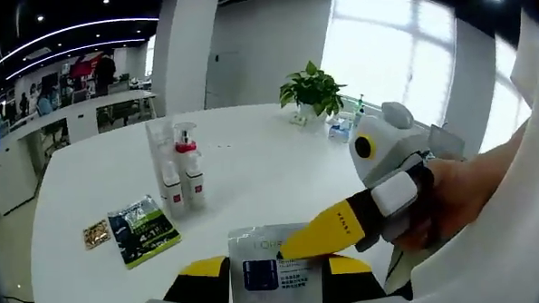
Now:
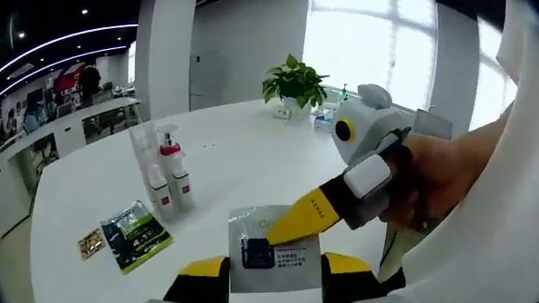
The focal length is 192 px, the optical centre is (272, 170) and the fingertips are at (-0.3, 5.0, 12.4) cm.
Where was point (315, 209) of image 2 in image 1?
[341, 223]
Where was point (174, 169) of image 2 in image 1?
[188, 167]
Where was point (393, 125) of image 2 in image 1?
[415, 146]
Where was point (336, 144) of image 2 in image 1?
[353, 158]
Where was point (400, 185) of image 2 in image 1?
[419, 208]
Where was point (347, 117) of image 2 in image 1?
[369, 134]
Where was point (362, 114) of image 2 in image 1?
[386, 133]
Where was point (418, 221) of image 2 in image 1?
[430, 244]
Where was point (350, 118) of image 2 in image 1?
[372, 135]
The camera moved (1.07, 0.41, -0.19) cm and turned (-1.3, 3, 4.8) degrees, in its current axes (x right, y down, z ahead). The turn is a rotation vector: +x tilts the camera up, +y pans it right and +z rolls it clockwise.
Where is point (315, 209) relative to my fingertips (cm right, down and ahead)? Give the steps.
Same point in image 1: (341, 223)
Lens distortion: too large to triangulate
Depth ~ 11.8 cm
Right of the camera = (x - centre x) * depth / focal length = (315 - 272) * 11.8 / 192 = 2.6 cm
Down from the camera = (y - centre y) * depth / focal length = (209 - 170) * 11.8 / 192 = 2.4 cm
From the fingertips = (right, down, depth) - fingertips = (2.6, 2.4, 11.8) - (-0.3, 5.0, 12.4) = (2.9, -2.6, -0.6) cm
Would closing now pinch that exact spot? no
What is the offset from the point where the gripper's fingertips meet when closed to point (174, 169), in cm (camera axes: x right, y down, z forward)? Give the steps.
Same point in image 1: (188, 167)
Lens distortion: small
With the camera's turn undone = (188, 167) rotated by (1.3, -3, -4.8) degrees = (176, 170)
Shift in x = 176 - 174 = 2 px, too small to triangulate
Depth ~ 31.5 cm
Right of the camera ~ -17.7 cm
Down from the camera ~ -0.2 cm
From the fingertips = (right, down, depth) - fingertips = (-17.7, -0.2, 31.5) - (-0.3, 5.0, 12.4) = (-17.4, -5.2, 19.1) cm
Would closing now pinch that exact spot? no
